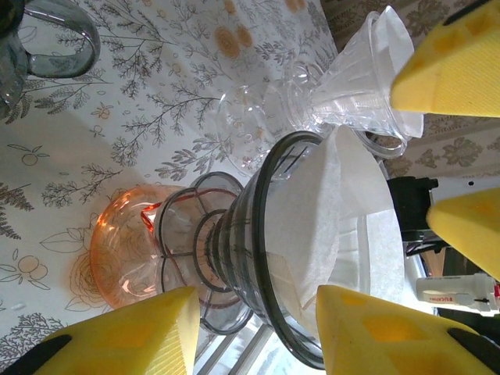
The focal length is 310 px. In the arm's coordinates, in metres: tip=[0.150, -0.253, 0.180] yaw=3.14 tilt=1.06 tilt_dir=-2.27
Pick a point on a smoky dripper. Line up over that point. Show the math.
Smoky dripper: at (241, 234)
Where the gripper would land: (69, 288)
Offset right in the picture ~ 0.008 m
Offset up in the picture ~ 0.022 m
Picture right, in the arm's axes = (cos(yaw), sin(yaw)) = (cos(3.14), sin(3.14)) = (-1.000, 0.002)
Picture up, in the arm's axes = (-sin(yaw), cos(yaw)) = (-0.002, -1.000)
Move = offset right * picture right + offset up * picture up = 0.008 * (-1.000, 0.002) + 0.022 * (-0.002, -1.000) = (-0.008, -0.022) m
Goal = tip + move = (0.150, -0.253) + (-0.008, -0.022) = (0.142, -0.275) m
Length of the move = sqrt((-0.008)**2 + (-0.022)**2) = 0.023 m
Lined up already (within 0.02 m)? 0.023 >= 0.02, so no
